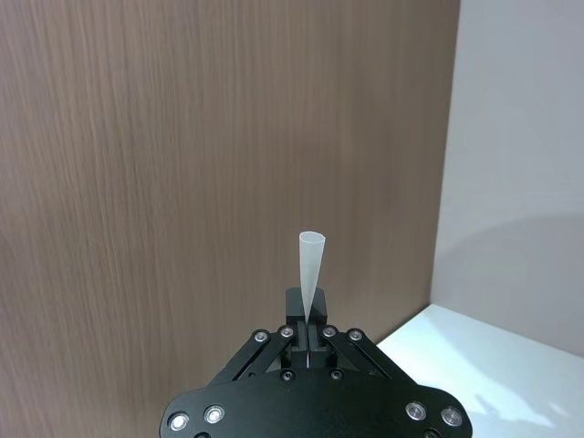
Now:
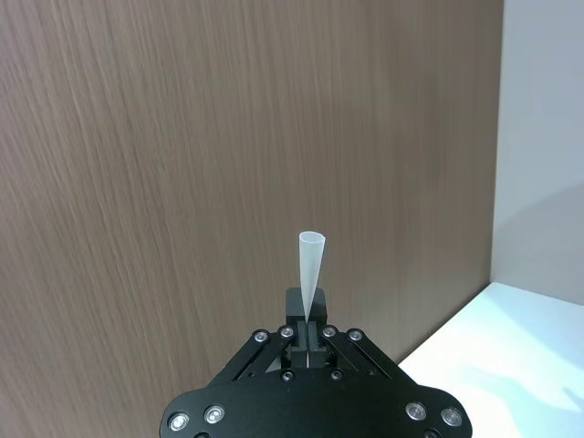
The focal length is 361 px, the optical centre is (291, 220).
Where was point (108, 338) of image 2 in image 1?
[92, 322]
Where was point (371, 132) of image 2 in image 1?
[333, 164]
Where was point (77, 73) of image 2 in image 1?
[95, 96]
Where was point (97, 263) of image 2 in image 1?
[91, 255]
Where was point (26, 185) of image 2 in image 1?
[42, 184]
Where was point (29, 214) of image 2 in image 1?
[41, 209]
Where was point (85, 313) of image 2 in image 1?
[76, 298]
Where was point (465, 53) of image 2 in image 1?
[417, 103]
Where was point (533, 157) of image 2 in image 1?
[470, 196]
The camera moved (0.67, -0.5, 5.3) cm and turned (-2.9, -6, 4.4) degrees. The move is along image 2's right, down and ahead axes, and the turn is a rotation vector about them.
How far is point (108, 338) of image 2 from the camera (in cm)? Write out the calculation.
In image 1: (92, 322)
Lens distortion: small
Corrected for the turn = (92, 322) rotated by (2.9, 6, -4.4) degrees = (148, 311)
Parallax in x = 148 - 108 = 40 px
Pixels from centre = 148 - 291 = -143 px
Depth = (focal length * move right - pixels from centre * move ahead) / parallax = (361 * 0.67 - (-143) * 5.3) / 40 = (241.87 - (-757.9)) / 40 = 999.77 / 40 = 25.0 cm
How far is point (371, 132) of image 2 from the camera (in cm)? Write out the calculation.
In image 1: (333, 164)
Lens distortion: small
Corrected for the turn = (333, 164) rotated by (2.9, 6, -4.4) degrees = (367, 139)
Parallax in y = 139 - 132 = 7 px, too small to triangulate
Depth by eye ~ 38.6 cm
